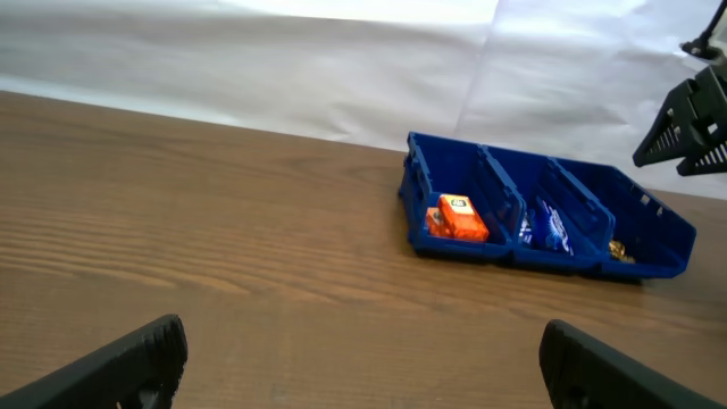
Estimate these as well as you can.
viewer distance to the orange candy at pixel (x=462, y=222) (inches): 15.1
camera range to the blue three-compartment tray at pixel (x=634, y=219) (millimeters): 446
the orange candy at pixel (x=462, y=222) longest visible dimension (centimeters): 6.1
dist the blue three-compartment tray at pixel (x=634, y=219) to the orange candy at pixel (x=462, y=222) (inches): 9.4
